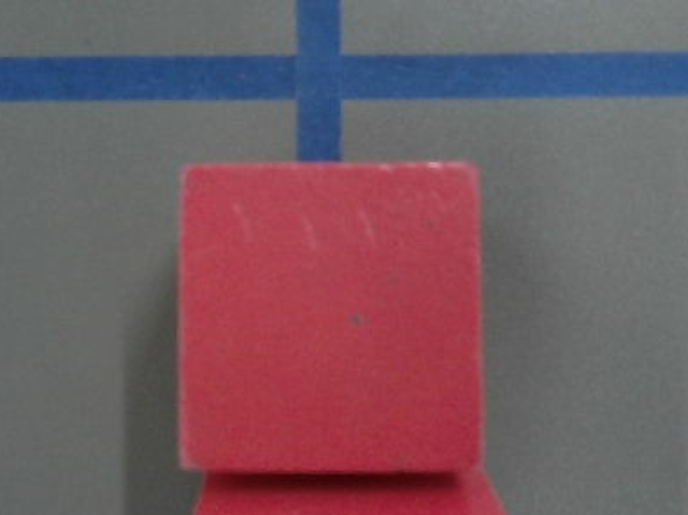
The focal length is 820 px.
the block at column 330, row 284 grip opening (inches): 1.9
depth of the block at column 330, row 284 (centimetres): 13.5
